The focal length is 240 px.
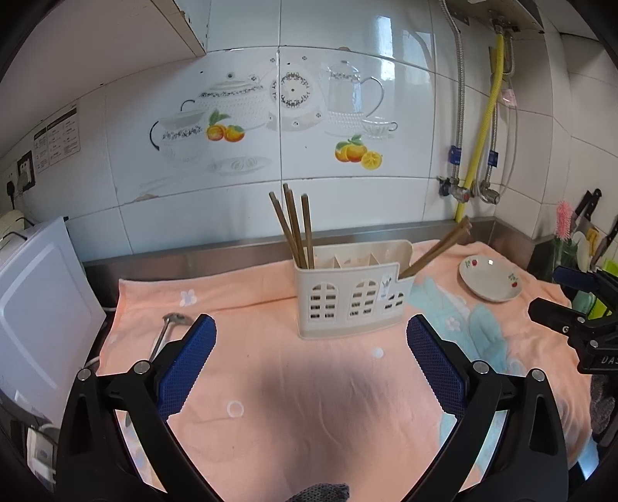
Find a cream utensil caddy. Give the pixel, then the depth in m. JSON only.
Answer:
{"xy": [350, 299], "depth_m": 0.342}

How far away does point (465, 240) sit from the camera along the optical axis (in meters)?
0.563

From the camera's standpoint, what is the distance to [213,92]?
30.4cm

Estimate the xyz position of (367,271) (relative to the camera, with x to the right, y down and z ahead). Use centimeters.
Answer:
(7.7, 3.0, 32.0)

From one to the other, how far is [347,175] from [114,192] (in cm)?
45.6

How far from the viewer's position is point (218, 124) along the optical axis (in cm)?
33.3

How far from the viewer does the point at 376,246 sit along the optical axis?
0.379 m

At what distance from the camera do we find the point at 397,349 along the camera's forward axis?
35.2 cm

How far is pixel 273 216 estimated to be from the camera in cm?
43.9

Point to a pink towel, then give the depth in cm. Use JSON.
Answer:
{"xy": [270, 386], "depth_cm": 29.5}

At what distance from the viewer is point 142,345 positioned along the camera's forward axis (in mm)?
308

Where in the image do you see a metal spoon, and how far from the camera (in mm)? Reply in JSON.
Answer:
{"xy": [174, 317], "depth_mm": 358}

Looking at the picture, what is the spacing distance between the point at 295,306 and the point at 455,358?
0.392 meters

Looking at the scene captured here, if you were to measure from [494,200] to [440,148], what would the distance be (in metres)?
0.196

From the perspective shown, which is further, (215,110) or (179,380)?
(215,110)

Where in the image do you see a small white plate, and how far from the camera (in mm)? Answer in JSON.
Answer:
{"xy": [489, 279], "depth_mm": 478}

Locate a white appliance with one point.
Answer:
(35, 309)

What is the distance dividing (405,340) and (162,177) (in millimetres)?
511

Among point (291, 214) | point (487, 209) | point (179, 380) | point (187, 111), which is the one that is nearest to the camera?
point (179, 380)

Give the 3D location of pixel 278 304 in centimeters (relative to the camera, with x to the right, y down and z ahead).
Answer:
(-6.4, 10.6, 44.9)

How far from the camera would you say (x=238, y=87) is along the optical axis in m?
0.310

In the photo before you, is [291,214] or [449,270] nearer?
[291,214]
